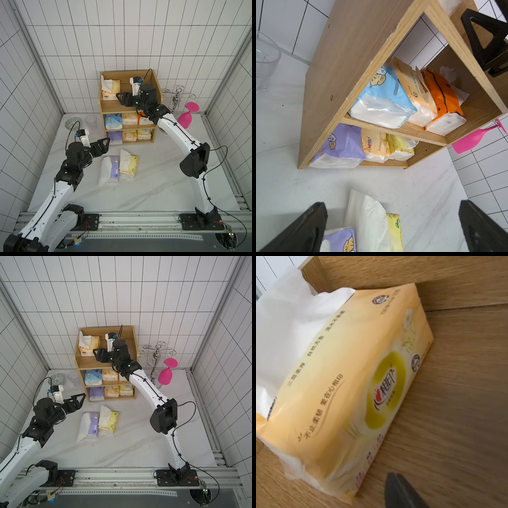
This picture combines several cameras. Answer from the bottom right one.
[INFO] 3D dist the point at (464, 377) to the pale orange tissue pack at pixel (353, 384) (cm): 7
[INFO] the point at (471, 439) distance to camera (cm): 13
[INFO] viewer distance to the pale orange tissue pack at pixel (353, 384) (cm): 12
